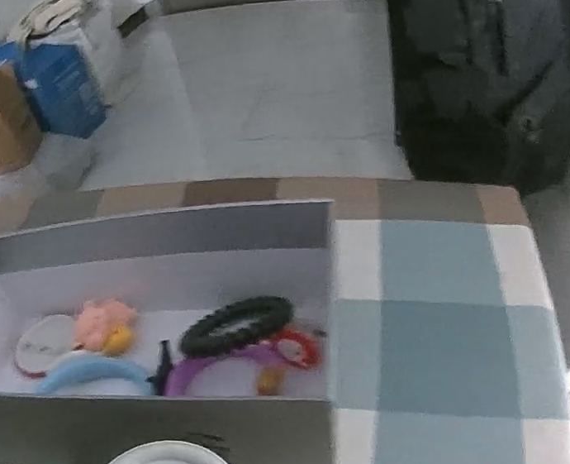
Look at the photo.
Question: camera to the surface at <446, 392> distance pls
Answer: 7.9 inches.

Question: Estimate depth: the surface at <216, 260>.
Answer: 9.1 inches.

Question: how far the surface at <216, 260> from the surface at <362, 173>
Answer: 35.3 inches.

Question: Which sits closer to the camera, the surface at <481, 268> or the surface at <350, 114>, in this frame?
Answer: The surface at <481, 268>.

